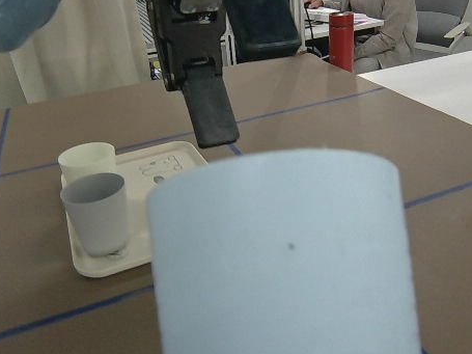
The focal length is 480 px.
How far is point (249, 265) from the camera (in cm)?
9.6
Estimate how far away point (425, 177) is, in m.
0.700
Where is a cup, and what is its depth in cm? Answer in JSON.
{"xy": [99, 214], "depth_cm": 55.5}
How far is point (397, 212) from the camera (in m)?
0.115
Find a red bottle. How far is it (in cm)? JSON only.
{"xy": [340, 22], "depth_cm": 123.5}
